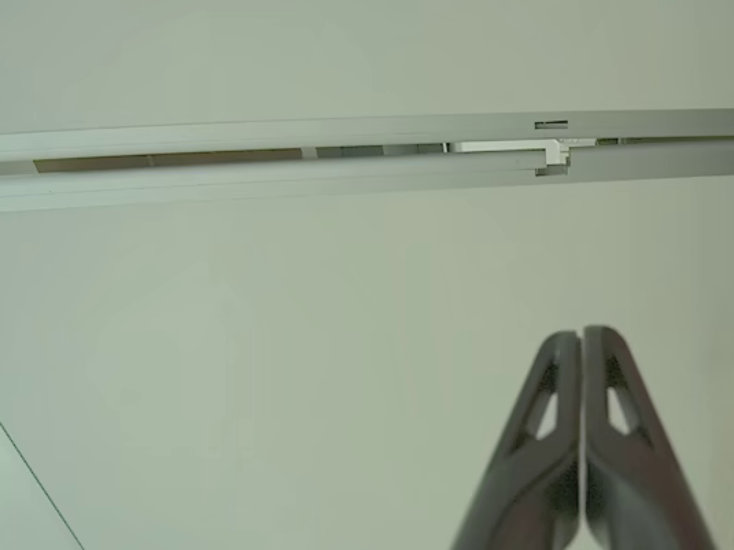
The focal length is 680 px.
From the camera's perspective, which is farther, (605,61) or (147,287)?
(147,287)

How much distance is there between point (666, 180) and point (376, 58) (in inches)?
12.85

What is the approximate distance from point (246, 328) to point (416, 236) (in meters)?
0.248

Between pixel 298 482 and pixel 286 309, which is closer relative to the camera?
pixel 286 309

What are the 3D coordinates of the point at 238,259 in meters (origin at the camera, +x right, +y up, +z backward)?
(-0.141, 0.016, -0.843)

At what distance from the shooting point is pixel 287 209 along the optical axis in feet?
2.613

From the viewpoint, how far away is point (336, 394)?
0.923m

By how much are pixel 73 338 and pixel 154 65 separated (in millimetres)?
377

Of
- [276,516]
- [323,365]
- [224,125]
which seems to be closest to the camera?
[224,125]

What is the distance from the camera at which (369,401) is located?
922 millimetres

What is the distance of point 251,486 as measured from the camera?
3.419 ft

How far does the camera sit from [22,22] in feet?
2.472

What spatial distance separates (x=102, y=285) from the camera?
0.897 meters

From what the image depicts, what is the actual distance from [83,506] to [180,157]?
0.612m

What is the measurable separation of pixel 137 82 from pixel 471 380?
0.493m

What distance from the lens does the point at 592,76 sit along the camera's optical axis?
660 millimetres

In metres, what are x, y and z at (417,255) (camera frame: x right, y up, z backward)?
(0.058, 0.022, -0.795)

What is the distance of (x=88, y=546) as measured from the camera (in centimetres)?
117.4

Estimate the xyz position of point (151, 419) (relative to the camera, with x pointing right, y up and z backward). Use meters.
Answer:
(-0.276, -0.192, -1.002)

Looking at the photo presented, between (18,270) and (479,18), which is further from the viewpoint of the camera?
(18,270)

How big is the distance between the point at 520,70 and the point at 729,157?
0.796 feet

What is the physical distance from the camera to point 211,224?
82.4 centimetres

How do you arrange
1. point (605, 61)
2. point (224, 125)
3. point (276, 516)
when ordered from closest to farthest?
point (605, 61), point (224, 125), point (276, 516)
